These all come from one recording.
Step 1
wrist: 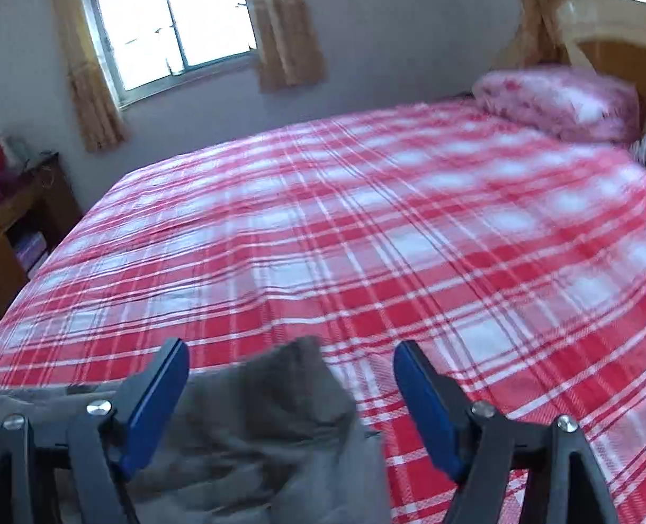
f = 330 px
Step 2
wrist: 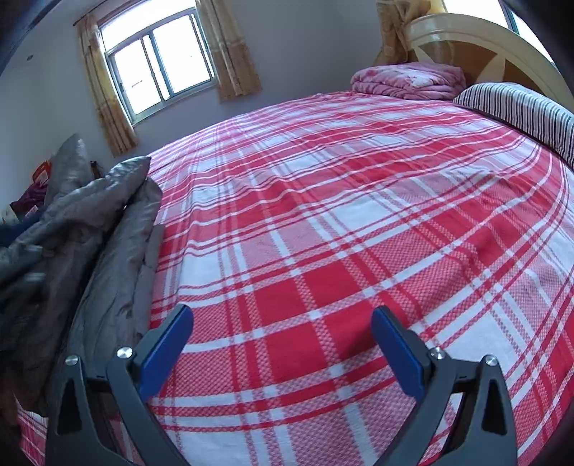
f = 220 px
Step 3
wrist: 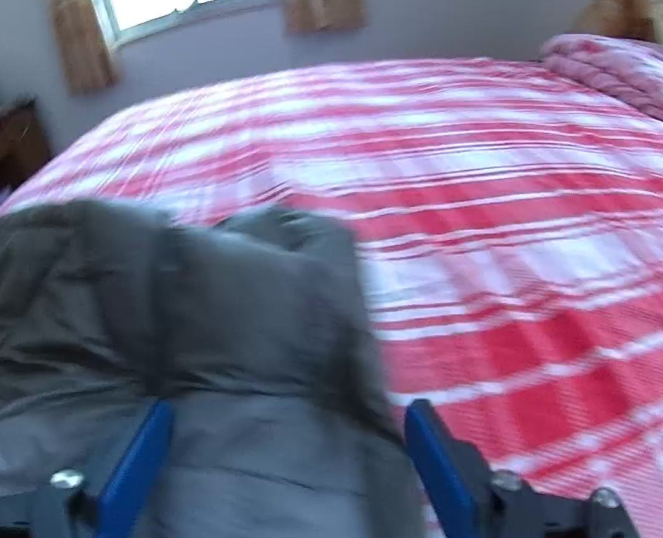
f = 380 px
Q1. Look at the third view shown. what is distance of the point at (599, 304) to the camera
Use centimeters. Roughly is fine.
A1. 19

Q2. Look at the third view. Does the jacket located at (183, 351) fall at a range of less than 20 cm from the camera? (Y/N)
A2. Y

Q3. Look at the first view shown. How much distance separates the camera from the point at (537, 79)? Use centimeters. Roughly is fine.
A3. 75

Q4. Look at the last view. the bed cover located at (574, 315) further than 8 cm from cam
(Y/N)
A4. Y

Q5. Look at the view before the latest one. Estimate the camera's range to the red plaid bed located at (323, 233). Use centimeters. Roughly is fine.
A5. 18

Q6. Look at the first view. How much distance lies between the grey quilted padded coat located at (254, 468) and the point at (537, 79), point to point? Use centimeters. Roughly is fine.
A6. 118

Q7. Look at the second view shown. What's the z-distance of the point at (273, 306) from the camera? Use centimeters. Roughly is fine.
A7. 14

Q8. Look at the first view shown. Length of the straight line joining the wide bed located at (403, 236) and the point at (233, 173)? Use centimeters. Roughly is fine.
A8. 52

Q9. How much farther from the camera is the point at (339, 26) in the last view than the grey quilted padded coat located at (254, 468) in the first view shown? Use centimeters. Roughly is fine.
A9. 138

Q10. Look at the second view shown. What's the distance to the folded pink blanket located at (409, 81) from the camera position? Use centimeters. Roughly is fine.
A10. 62

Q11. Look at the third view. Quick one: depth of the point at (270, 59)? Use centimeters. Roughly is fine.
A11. 172

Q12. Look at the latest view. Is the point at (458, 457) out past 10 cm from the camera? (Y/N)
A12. N

